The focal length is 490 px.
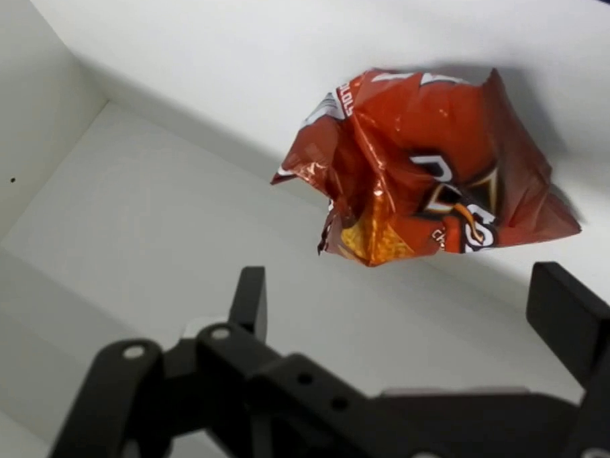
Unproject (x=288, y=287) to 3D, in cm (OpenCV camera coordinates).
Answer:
(-1.6, 5.4, 45.5)

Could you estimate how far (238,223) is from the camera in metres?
0.477

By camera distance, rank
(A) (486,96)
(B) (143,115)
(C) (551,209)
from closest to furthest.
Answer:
1. (A) (486,96)
2. (C) (551,209)
3. (B) (143,115)

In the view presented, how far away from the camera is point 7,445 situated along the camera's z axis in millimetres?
413

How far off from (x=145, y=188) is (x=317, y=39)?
30.8cm

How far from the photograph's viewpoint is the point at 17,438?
425 millimetres

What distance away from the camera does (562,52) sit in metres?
0.170

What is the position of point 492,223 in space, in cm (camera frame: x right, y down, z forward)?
(8.2, -0.2, 21.6)

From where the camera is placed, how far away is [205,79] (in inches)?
13.99

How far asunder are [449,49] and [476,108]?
0.026 m

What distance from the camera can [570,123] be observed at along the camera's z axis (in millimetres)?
199

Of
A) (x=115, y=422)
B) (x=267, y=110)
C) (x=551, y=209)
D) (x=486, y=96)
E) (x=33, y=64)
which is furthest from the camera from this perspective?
(x=33, y=64)

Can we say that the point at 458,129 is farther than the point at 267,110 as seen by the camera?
No

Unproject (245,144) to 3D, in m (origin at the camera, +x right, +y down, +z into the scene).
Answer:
(-0.051, -0.073, 0.427)

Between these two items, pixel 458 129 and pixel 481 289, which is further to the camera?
pixel 481 289

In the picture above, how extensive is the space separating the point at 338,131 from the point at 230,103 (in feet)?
0.543

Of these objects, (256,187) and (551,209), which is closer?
(551,209)

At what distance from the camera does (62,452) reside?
0.269ft

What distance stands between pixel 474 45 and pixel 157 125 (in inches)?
15.58

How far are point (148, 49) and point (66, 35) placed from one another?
113 mm

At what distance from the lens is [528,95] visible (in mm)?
197

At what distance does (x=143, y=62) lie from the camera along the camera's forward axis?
1.281 ft

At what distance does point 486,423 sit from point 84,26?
409mm
